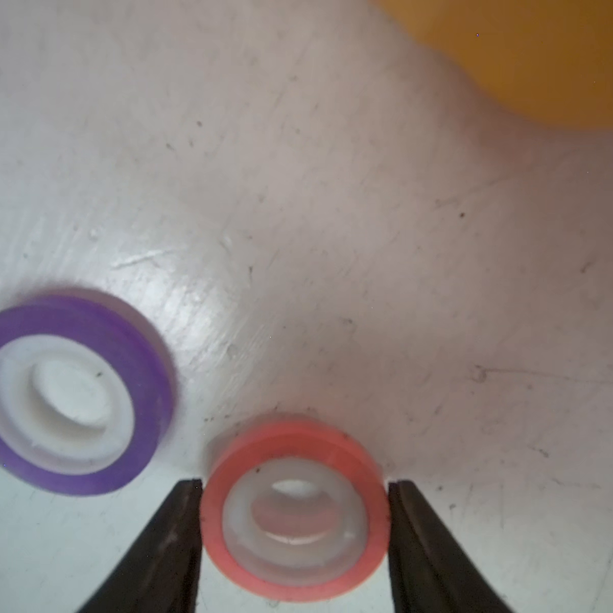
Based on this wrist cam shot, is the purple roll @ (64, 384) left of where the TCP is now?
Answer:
Yes.
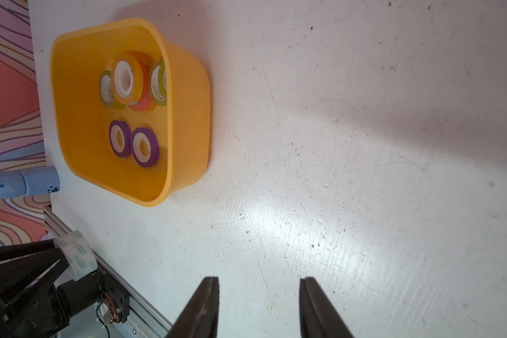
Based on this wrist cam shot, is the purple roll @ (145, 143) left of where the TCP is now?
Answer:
Yes.
